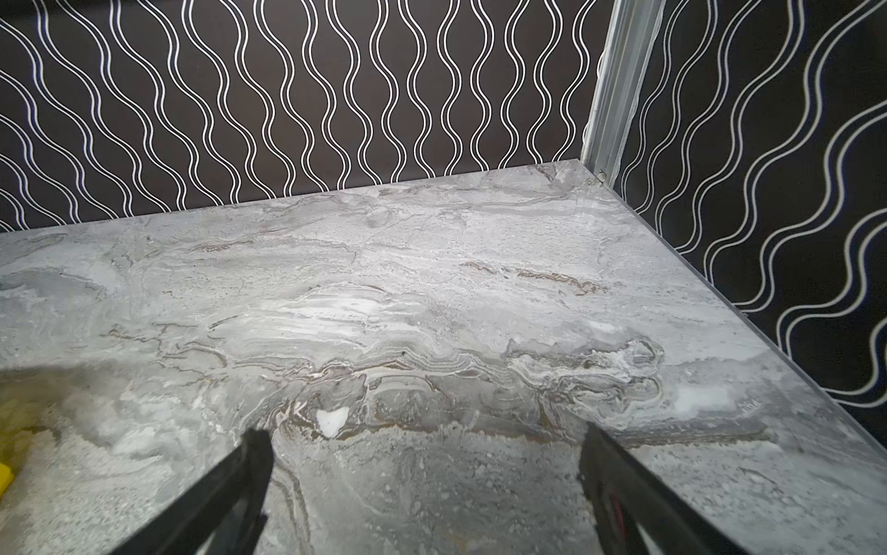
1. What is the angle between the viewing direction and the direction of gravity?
47°.
